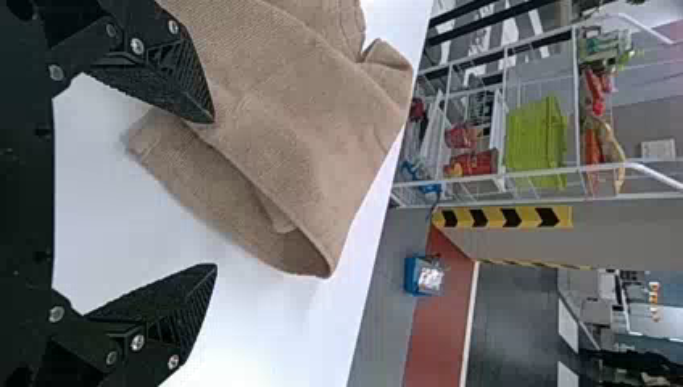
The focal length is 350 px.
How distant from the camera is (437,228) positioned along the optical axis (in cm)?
243.8

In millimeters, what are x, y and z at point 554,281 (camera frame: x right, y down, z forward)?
(3153, 1353, 5257)

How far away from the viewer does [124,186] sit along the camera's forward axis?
241 millimetres

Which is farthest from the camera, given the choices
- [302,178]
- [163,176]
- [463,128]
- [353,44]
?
[463,128]

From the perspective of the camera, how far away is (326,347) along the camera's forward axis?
1.242 feet

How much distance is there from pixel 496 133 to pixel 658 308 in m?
9.691

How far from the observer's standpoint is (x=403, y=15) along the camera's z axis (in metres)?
0.558

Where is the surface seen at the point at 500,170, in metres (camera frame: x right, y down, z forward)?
(0.626, -0.090, 1.424)

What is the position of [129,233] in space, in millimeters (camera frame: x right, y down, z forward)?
(-151, 28, 241)

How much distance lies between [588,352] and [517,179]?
782.0 centimetres

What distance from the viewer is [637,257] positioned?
200.7 cm

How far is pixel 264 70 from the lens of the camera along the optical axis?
298 millimetres

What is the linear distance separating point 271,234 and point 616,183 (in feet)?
4.692

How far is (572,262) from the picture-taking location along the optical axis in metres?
2.312

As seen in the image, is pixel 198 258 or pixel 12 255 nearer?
pixel 12 255

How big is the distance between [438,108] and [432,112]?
0.772ft

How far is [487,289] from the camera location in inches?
122.16

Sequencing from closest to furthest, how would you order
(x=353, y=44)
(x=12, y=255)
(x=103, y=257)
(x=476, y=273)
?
(x=12, y=255) → (x=103, y=257) → (x=353, y=44) → (x=476, y=273)

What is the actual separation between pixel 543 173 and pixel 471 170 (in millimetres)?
346

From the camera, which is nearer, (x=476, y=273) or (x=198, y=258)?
(x=198, y=258)

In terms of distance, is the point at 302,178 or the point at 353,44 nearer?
the point at 302,178

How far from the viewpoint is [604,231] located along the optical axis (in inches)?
73.37

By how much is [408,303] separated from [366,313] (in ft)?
1.358
